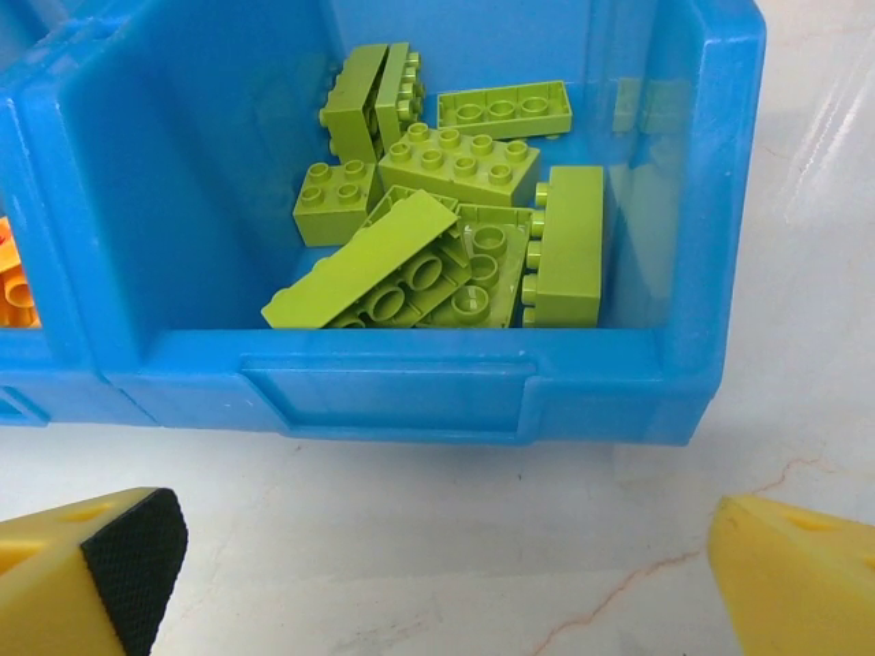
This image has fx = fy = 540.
Relative to the gripper, the blue tray at x=395, y=390 is on the left.
To point right at the lime green legos at x=438, y=233, I need to shift 0.1cm to the left and 2.4cm up.
The blue tray at x=395, y=390 lies ahead of the gripper tips, along the gripper axis, by 4.5cm.
